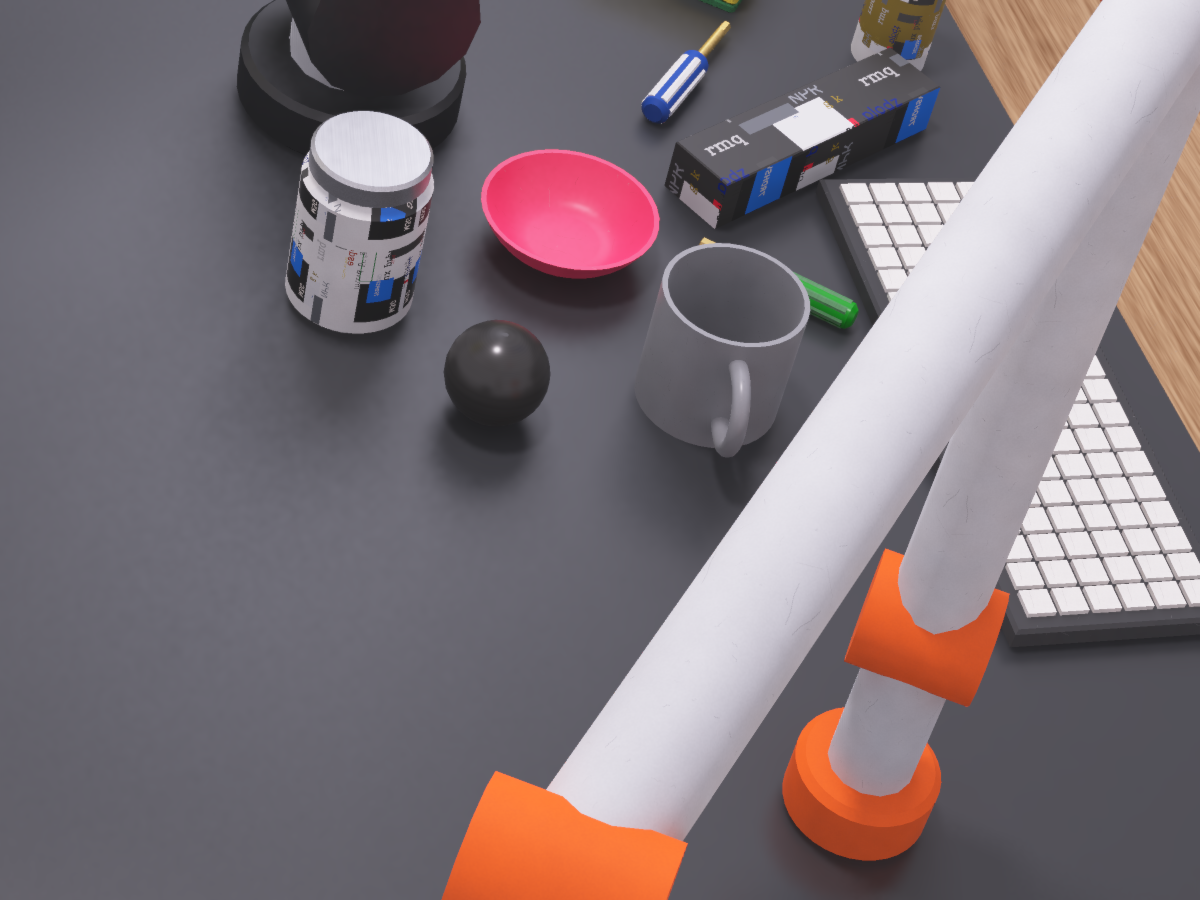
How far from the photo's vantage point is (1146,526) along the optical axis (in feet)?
4.933

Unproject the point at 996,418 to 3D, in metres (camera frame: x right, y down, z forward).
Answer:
(0.165, -0.013, 1.148)

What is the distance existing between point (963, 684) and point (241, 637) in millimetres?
357

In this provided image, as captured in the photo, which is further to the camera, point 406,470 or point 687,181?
point 687,181

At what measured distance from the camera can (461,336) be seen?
146.2 cm

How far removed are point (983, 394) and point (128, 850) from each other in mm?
437

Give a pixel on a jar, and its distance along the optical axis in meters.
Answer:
[360, 222], 1.448 meters

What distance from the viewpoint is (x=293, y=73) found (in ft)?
5.264

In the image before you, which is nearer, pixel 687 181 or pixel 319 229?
pixel 319 229

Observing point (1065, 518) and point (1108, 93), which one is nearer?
point (1108, 93)

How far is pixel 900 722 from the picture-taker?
1.271 m

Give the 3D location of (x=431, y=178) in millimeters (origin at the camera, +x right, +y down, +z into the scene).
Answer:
(-90, -145, 1479)

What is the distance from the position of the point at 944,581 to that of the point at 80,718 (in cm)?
41.0

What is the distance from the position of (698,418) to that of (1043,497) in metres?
0.193

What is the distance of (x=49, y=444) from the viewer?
1414mm

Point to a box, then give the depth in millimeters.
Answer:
[800, 137], 1652 millimeters

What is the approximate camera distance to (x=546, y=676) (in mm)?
1369

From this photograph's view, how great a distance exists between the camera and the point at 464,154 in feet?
5.374

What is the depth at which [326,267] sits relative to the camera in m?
1.475
